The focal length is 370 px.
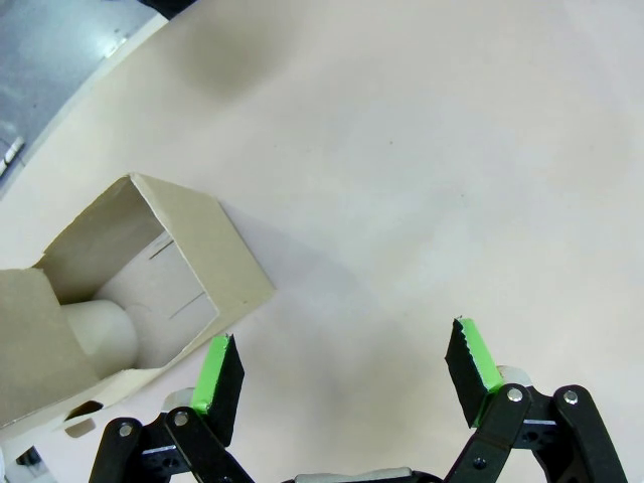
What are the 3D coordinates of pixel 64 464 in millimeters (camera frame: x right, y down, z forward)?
(-279, 237, 273)

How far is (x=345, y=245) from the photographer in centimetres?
24.0

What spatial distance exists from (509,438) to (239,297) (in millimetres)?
148

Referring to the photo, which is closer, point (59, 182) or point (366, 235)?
point (366, 235)

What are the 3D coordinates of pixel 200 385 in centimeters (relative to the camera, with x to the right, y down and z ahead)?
(-3.8, 4.3, 10.3)

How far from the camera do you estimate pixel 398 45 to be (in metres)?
0.24

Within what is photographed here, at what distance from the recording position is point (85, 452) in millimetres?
268

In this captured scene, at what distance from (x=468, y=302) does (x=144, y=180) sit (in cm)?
20.6

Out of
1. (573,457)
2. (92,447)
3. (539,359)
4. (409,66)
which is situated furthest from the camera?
(92,447)

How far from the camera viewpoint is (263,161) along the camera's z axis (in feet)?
0.83

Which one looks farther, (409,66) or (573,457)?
(409,66)

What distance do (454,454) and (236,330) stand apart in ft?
0.59

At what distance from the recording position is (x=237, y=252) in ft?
0.74

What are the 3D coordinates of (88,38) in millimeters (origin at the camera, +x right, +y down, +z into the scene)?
(-1144, -1019, 1314)

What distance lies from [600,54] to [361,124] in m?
0.23

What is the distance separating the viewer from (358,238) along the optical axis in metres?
0.24

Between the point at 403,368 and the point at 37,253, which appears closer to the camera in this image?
the point at 403,368

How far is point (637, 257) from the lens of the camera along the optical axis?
0.20 meters

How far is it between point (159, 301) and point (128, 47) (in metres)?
1.53

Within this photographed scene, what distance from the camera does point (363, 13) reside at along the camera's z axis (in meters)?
0.25

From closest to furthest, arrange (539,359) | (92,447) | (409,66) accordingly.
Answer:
1. (539,359)
2. (409,66)
3. (92,447)

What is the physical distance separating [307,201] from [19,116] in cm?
207.3

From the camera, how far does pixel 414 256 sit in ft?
0.76
